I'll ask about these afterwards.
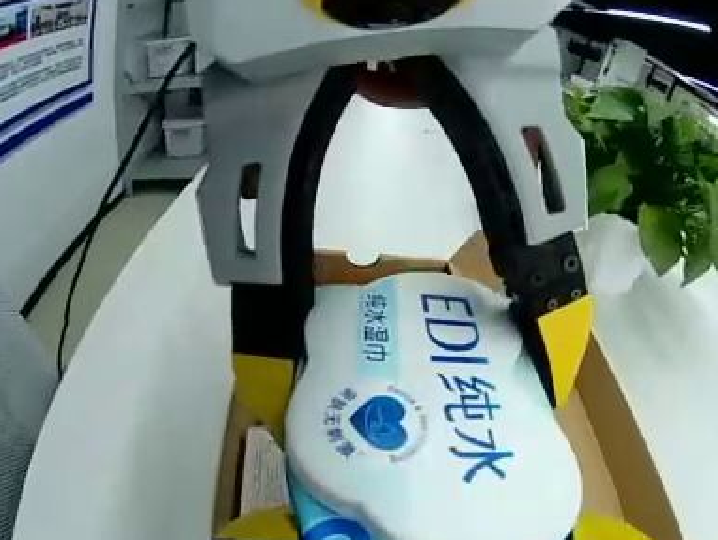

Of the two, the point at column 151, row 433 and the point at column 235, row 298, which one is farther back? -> point at column 151, row 433
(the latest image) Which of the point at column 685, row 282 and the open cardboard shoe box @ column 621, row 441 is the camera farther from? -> point at column 685, row 282
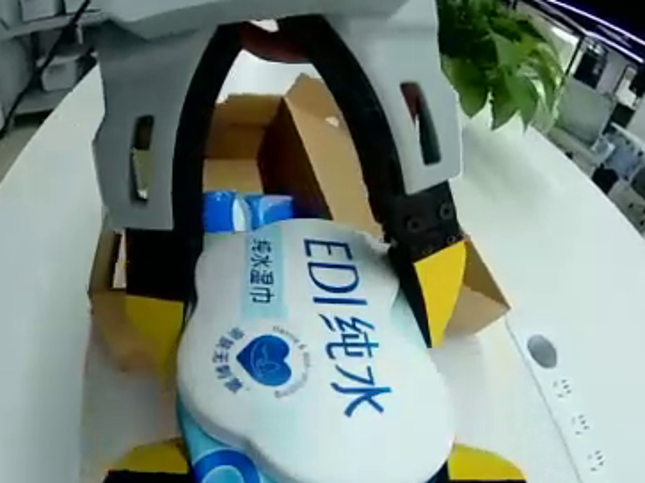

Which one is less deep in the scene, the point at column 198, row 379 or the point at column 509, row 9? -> point at column 198, row 379
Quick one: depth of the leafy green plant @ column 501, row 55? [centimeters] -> 40.9
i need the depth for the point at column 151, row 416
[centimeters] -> 21.0
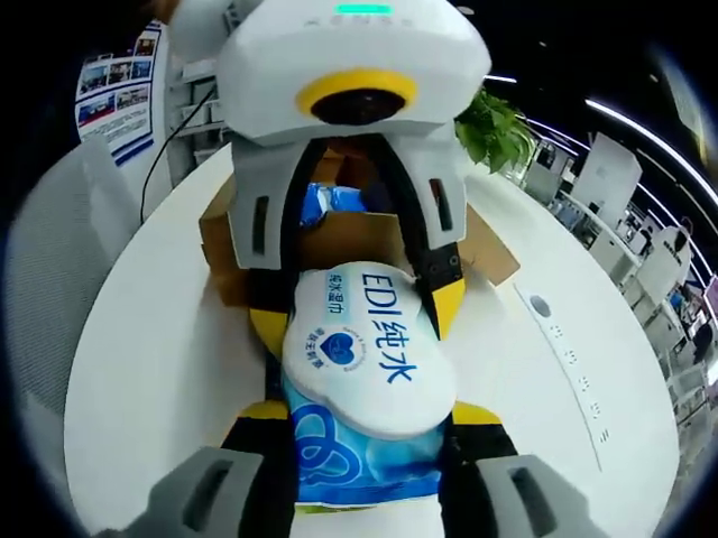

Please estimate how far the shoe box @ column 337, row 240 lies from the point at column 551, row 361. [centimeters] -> 26.7
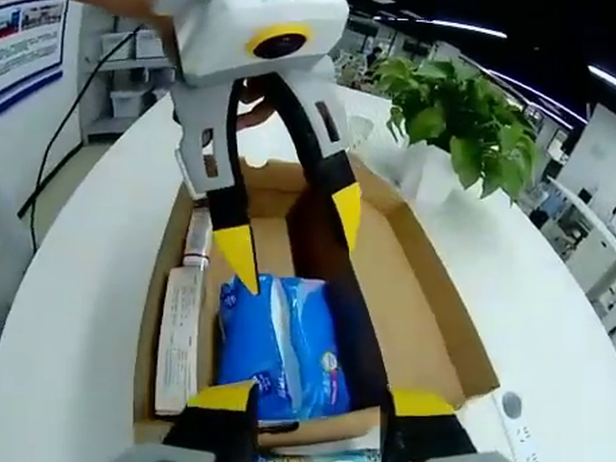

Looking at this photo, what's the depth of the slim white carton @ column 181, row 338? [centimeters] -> 16.8
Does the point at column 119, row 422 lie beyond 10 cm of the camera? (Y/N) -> Y
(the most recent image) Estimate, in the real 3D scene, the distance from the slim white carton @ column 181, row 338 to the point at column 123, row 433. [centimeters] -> 10.8
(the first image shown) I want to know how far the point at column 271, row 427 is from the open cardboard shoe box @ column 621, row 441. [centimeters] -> 29.7
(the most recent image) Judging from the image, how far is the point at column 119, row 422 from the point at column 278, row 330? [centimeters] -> 16.1
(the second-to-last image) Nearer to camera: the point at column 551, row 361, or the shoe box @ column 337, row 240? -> shoe box @ column 337, row 240
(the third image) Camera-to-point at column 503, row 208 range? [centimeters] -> 53.5
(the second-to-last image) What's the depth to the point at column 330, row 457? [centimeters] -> 6.7
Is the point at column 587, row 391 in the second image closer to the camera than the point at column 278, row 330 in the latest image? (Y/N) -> N
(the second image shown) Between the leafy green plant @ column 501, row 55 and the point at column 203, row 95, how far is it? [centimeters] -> 45.8
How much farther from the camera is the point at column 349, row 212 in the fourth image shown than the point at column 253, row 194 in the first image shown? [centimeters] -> 6.7
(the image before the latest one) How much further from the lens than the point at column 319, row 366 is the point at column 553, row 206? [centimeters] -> 240.9
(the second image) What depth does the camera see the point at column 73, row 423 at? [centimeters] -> 18.8
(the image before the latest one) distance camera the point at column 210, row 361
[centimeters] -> 14.8
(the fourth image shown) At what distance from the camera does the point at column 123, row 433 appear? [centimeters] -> 14.6
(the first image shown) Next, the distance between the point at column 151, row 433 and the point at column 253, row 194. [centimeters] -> 26.2
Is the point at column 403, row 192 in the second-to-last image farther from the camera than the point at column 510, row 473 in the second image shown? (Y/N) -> Y
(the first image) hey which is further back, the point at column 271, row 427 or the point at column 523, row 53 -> point at column 271, row 427
